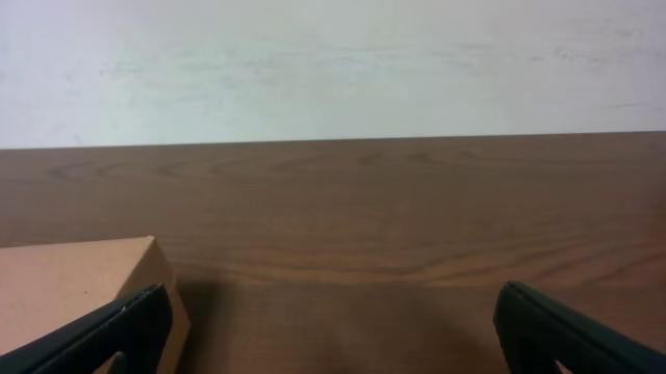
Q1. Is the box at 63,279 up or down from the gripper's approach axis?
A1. down

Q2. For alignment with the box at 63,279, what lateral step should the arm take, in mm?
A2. 161 mm left

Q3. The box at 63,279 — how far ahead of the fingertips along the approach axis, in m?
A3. 0.087 m

